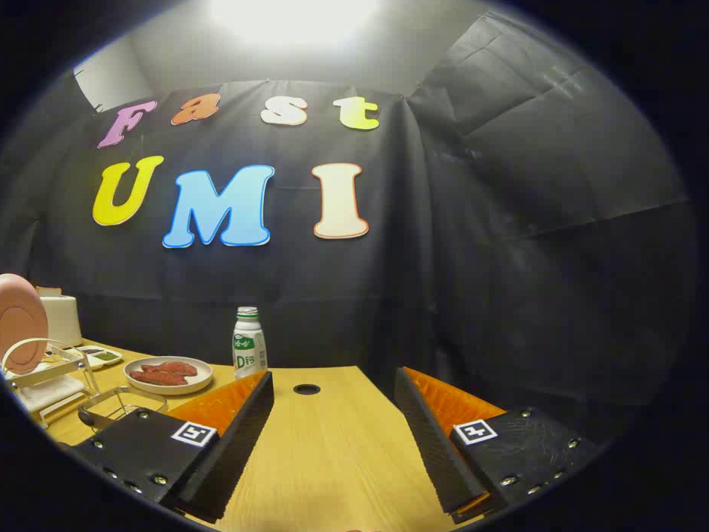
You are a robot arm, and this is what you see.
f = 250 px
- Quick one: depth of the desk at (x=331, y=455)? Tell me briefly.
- The camera is 21.3 cm from the desk at (x=331, y=455).
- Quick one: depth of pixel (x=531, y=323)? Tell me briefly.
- The camera is 40.8 cm from pixel (x=531, y=323).
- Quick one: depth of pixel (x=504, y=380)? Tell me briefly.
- The camera is 42.3 cm from pixel (x=504, y=380).
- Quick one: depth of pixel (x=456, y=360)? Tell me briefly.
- The camera is 58.8 cm from pixel (x=456, y=360).
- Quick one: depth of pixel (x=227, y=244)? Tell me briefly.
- The camera is 64.6 cm from pixel (x=227, y=244).
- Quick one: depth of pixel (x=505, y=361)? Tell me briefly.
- The camera is 44.0 cm from pixel (x=505, y=361).
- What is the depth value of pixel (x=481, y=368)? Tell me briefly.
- Close to 49.7 cm.
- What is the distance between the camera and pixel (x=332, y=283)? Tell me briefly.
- Estimated at 70.6 cm.
